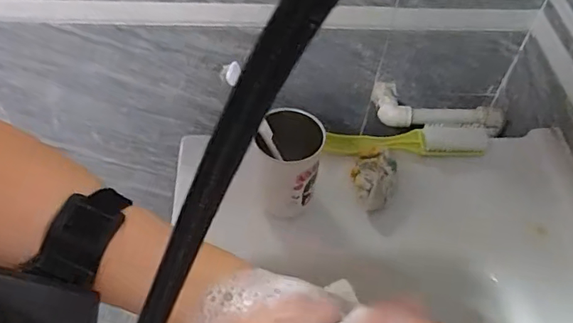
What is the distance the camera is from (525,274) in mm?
568

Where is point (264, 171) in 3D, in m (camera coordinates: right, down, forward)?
(-0.023, 0.010, 0.513)

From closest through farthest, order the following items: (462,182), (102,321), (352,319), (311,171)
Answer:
(352,319) < (311,171) < (462,182) < (102,321)

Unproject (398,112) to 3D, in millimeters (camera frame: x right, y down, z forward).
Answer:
(176, -78, 780)

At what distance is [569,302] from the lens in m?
0.546

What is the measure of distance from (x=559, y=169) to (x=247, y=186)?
40.5 centimetres

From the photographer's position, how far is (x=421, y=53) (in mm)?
778

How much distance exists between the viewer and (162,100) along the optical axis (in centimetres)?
81.9

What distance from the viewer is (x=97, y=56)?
746 millimetres

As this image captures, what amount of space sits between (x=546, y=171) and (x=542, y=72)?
0.761 feet

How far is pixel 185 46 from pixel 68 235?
48.8 centimetres

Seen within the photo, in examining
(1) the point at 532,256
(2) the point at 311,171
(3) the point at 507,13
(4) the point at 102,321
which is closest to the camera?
(2) the point at 311,171

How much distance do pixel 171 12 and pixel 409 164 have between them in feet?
1.257

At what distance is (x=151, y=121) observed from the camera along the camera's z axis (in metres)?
0.851

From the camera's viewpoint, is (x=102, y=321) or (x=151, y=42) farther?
(x=102, y=321)

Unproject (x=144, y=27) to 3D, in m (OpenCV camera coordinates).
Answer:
(-0.201, -0.190, 0.706)

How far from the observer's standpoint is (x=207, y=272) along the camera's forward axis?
1.039 feet

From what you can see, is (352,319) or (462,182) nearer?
(352,319)

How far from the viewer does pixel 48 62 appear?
0.747 m

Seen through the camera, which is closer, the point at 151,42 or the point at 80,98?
the point at 151,42

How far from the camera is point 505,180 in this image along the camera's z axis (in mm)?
643

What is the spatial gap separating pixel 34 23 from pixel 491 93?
725mm

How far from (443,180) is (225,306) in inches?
15.97
